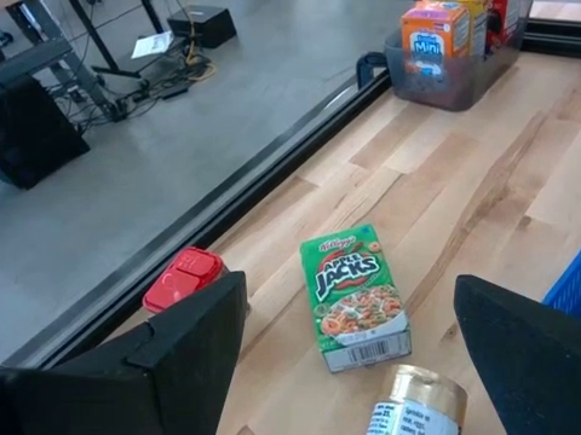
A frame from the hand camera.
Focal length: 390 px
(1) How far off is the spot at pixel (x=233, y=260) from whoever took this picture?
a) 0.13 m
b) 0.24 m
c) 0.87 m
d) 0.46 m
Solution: d)
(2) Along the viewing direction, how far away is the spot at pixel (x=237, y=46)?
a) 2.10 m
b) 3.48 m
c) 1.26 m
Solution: b)
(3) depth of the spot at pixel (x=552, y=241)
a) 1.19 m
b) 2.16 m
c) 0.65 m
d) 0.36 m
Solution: d)
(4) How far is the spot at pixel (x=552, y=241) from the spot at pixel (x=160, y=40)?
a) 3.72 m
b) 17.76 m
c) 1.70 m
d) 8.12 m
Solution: a)
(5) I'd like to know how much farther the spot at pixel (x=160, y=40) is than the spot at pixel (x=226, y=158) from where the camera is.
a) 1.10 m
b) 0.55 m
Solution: a)
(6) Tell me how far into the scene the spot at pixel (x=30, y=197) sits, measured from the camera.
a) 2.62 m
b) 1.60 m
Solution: a)
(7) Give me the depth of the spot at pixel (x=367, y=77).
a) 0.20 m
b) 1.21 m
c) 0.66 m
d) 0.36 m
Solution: c)
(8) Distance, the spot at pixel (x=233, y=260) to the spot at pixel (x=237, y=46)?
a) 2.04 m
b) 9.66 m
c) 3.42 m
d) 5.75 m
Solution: c)
